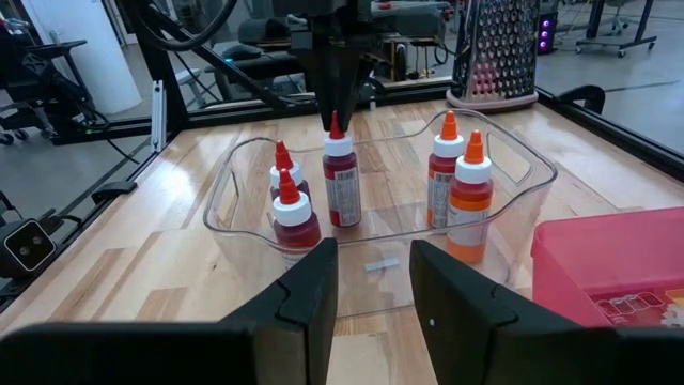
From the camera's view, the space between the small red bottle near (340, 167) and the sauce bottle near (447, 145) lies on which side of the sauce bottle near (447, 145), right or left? left
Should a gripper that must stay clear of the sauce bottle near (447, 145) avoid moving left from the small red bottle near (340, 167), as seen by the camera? no
